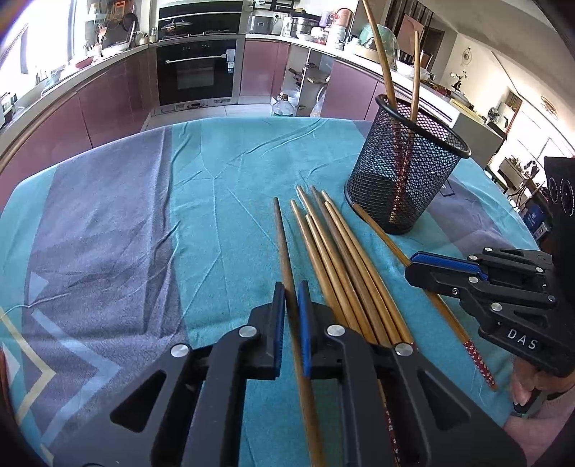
Compare the surface at x=279, y=237 with the surface at x=343, y=134: which one is closer to the camera?

The surface at x=279, y=237.

Which one is farther, camera-wise: the dark-tipped chopstick at x=282, y=234 or the surface at x=363, y=60?

The surface at x=363, y=60.

How far away from the viewer does the surface at x=227, y=165 sit?

Approximately 195 millimeters.

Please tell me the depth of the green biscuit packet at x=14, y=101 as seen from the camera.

Green biscuit packet not visible.

State how much farther from the camera the lighter chopstick at x=381, y=234 is than the surface at x=385, y=326.

Approximately 46 millimeters.

